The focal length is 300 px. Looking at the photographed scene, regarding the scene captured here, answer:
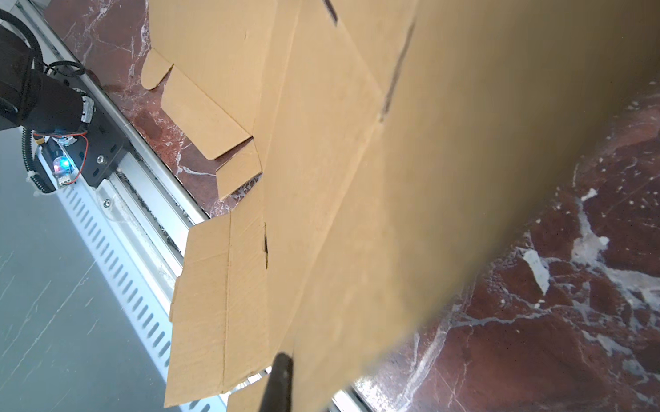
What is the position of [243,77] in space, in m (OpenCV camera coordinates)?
(-0.080, -0.111, 0.264)

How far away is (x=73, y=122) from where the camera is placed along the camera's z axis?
1.069 feet

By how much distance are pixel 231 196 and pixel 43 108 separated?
0.787 ft

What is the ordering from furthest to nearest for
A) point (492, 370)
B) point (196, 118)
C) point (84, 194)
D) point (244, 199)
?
point (84, 194) → point (196, 118) → point (244, 199) → point (492, 370)

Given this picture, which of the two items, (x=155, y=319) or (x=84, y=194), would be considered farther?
(x=84, y=194)

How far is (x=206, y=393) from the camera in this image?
203mm

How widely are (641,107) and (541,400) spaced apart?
0.197m

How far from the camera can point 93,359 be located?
0.299 metres

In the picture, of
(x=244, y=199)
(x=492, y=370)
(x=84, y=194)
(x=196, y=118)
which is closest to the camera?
(x=492, y=370)

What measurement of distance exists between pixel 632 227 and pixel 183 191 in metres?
0.364

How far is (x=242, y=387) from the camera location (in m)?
0.219

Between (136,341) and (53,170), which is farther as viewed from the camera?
(53,170)

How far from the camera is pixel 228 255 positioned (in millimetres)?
259

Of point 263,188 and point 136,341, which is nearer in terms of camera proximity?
point 263,188

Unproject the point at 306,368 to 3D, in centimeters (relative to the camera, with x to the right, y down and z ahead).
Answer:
(-0.7, 4.2, 8.4)

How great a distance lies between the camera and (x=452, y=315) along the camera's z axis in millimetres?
238

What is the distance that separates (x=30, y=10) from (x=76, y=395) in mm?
569

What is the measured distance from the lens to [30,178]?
1.192 ft

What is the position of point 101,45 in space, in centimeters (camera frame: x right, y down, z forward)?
(-32.1, -21.2, 37.6)

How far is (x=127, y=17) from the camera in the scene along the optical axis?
0.372 m

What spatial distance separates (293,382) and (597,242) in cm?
23.8

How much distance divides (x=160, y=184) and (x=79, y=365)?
20.5 centimetres

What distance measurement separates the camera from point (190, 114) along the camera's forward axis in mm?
314
